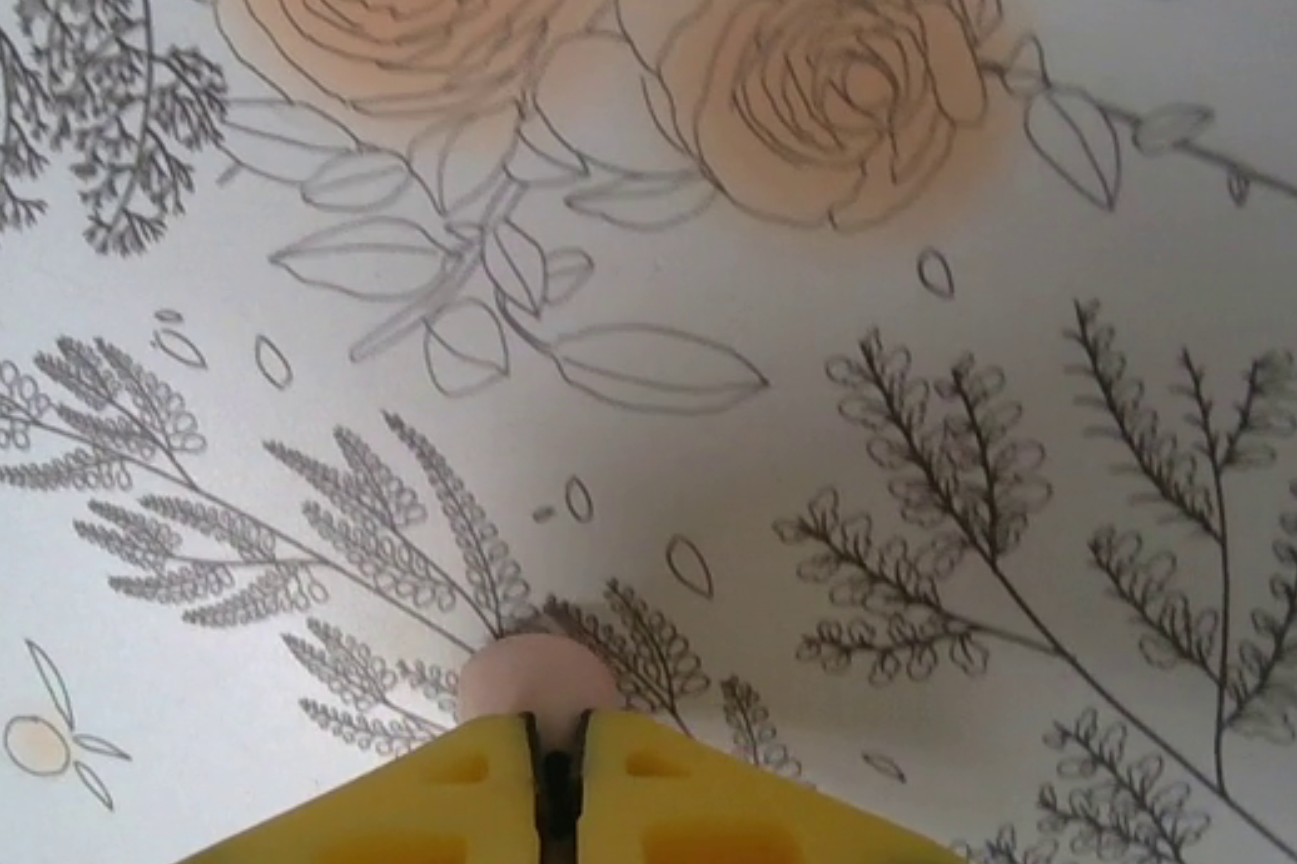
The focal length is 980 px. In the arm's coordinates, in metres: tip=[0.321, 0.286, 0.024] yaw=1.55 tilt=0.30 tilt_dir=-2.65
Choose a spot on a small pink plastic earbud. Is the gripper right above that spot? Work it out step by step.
Small pink plastic earbud: pixel (537, 674)
Spot straight below the gripper: (566, 721)
Offset right in the image ≈ -0.003 m
Offset up in the image ≈ 0.005 m
Image right, in the arm's axes = (cos(yaw), sin(yaw)) = (cos(1.55), sin(1.55)) = (0.021, 1.000)
Image up, in the arm's axes = (-sin(yaw), cos(yaw)) = (-1.000, 0.021)
Move = offset right × image right + offset up × image up = -0.003 × (0.021, 1.000) + 0.005 × (-1.000, 0.021) = (-0.005, -0.003) m
New position = tip + move = (0.321, 0.286) + (-0.005, -0.003) = (0.316, 0.283) m
Length of the move = √((-0.005)² + (-0.003)²) = 0.006 m
Lined up (within 0.02 m)? 0.006 < 0.02, so yes
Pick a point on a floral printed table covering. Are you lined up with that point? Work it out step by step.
Floral printed table covering: pixel (487, 294)
Spot straight below the gripper: (566, 721)
Offset right in the image ≈ -0.007 m
Offset up in the image ≈ 0.044 m
Image right, in the arm's axes = (cos(yaw), sin(yaw)) = (cos(1.55), sin(1.55)) = (0.021, 1.000)
Image up, in the arm's axes = (-sin(yaw), cos(yaw)) = (-1.000, 0.021)
Move = offset right × image right + offset up × image up = -0.007 × (0.021, 1.000) + 0.044 × (-1.000, 0.021) = (-0.044, -0.006) m
New position = tip + move = (0.321, 0.286) + (-0.044, -0.006) = (0.277, 0.280) m
Length of the move = √((-0.044)² + (-0.006)²) = 0.044 m
Lined up (within 0.02 m)? 0.044 ≥ 0.02, so no
